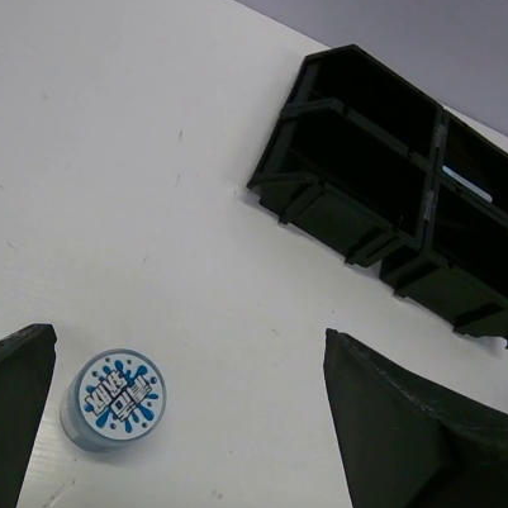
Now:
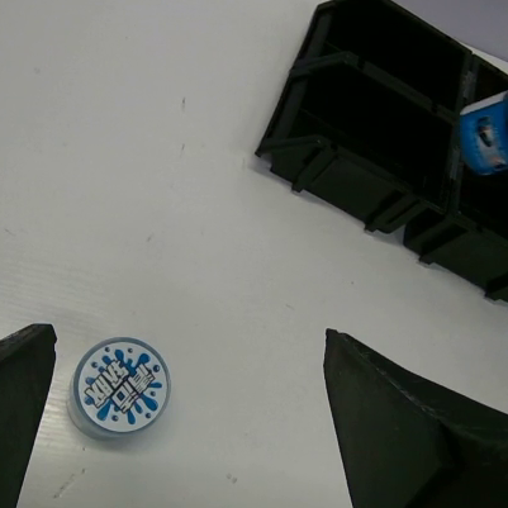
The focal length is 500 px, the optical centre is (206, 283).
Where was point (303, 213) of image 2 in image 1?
[288, 244]
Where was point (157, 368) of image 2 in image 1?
[154, 379]
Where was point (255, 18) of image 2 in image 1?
[248, 63]
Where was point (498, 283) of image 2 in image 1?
[466, 318]
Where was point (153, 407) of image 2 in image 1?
[150, 417]
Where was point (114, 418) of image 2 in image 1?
[112, 426]
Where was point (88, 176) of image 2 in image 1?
[88, 197]
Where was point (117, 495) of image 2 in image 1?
[105, 507]
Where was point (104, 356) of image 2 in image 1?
[104, 366]
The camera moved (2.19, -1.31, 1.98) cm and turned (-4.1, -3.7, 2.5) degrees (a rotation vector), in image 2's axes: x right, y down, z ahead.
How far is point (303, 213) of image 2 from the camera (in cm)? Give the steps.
Same point in image 1: (288, 244)
Lens distortion: small
Corrected for the turn = (288, 244) rotated by (4.1, 3.7, -2.5) degrees = (320, 203)
Parallax in x = 320 - 303 = 17 px
Pixels from centre = 320 - 206 = 114 px
Depth = (focal length * move right - pixels from centre * move ahead) / parallax = (500 * 2.19 - 114 * 1.98) / 17 = (1095 - 225.72) / 17 = 869.28 / 17 = 51.1 cm
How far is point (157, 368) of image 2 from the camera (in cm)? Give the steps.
Same point in image 1: (154, 379)
Lens distortion: small
Corrected for the turn = (154, 379) rotated by (4.1, 3.7, -2.5) degrees = (190, 343)
Parallax in x = 190 - 157 = 33 px
Pixels from centre = 190 - 206 = -16 px
Depth = (focal length * move right - pixels from centre * move ahead) / parallax = (500 * 2.19 - (-16) * 1.98) / 33 = (1095 - (-31.68)) / 33 = 1126.68 / 33 = 34.1 cm
